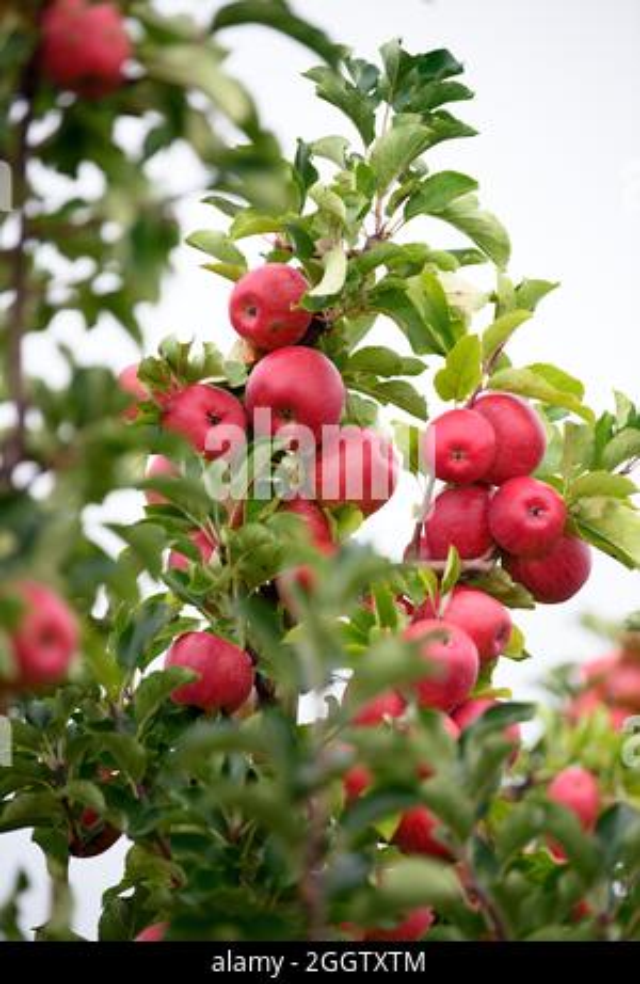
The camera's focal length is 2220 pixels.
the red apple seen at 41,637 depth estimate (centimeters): 139
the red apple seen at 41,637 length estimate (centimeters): 6
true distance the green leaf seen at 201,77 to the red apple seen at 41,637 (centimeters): 40
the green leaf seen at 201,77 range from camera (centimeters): 151
